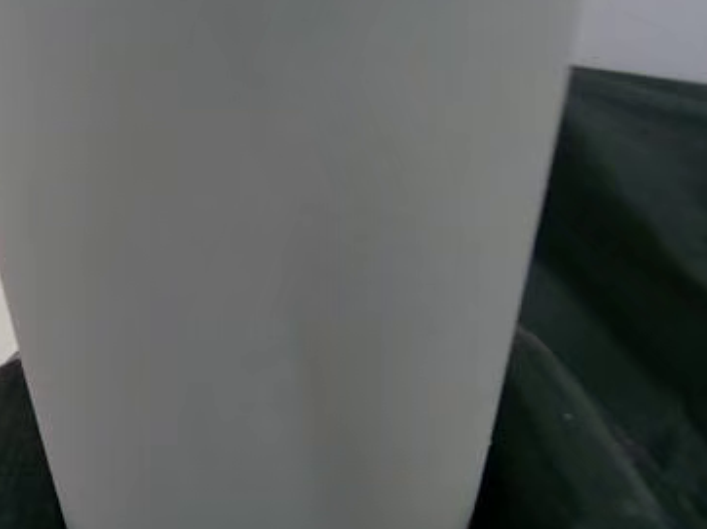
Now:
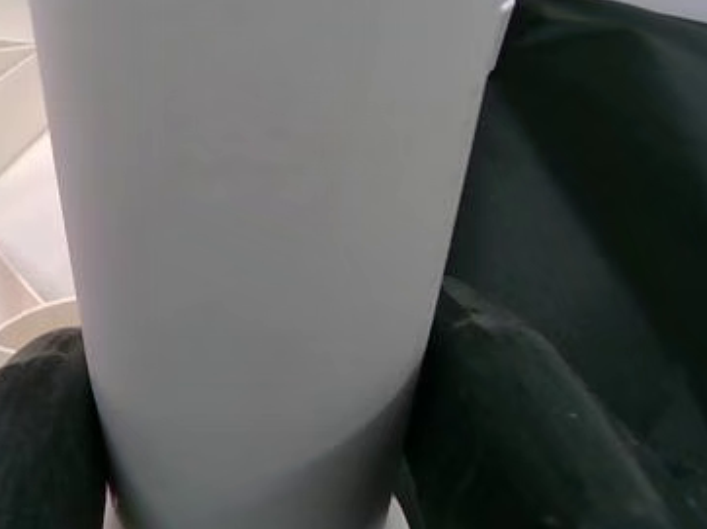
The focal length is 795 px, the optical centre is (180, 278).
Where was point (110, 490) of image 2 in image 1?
on the gripper
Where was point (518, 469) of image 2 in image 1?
on the gripper
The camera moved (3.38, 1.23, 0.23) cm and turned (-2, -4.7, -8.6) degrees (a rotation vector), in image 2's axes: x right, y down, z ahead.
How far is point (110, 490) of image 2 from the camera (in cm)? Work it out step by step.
In image 1: it moves with the camera, so can't triangulate
Depth by eye ≈ 8.3 cm
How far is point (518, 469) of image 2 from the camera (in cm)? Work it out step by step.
In image 1: it moves with the camera, so can't triangulate
Depth by eye ≈ 6.2 cm
